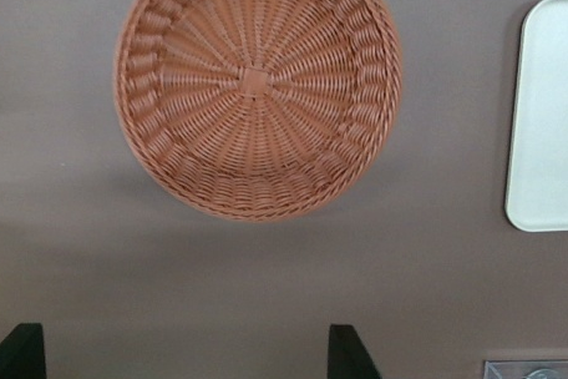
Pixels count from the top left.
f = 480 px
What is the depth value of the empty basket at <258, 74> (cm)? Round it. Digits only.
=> 53
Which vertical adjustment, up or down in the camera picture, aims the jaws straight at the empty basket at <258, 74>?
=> up
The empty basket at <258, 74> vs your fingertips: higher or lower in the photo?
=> higher
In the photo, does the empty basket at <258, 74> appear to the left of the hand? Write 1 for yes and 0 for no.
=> 0
